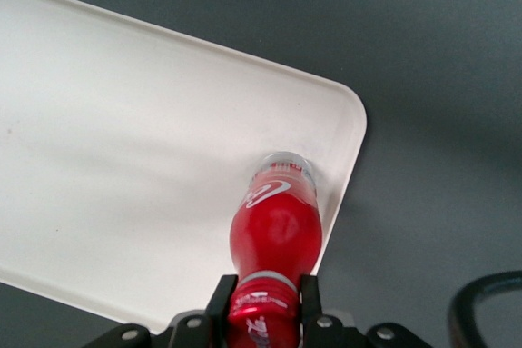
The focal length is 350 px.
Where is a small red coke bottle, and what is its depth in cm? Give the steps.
Location: (273, 230)
Opposite edges: (231, 258), (316, 261)
Apparent size = sqrt((316 - 231)^2 + (261 - 258)^2) = 85 px
Real size ≈ 4.3 cm
Distance from the camera = focal length * real size / apparent size = 350 * 4.3 / 85 = 17.7 cm
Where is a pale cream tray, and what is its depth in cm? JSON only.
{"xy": [128, 138], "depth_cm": 31.6}
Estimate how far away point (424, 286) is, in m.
0.32
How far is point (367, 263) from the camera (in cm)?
32.0
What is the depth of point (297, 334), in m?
0.12
